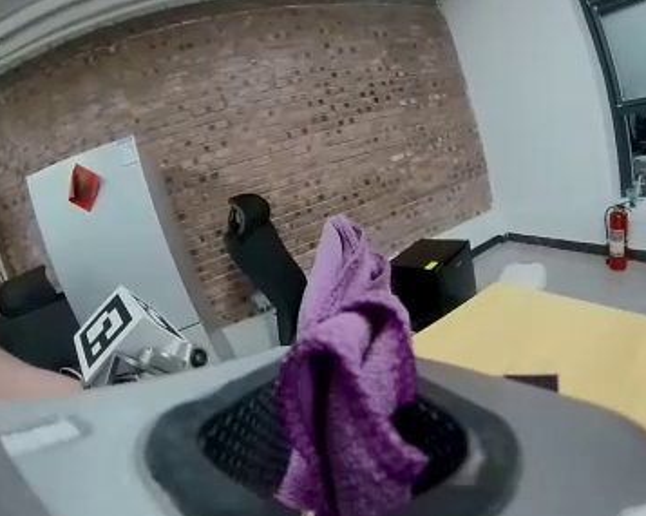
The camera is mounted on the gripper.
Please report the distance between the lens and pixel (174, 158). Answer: 1.50 m
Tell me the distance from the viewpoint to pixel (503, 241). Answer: 2.33 m
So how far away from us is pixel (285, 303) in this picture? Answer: 1.22 m
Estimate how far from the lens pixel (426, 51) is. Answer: 1.84 m
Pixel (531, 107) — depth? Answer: 1.58 m
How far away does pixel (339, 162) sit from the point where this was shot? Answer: 1.83 m
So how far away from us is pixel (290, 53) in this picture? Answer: 1.56 m
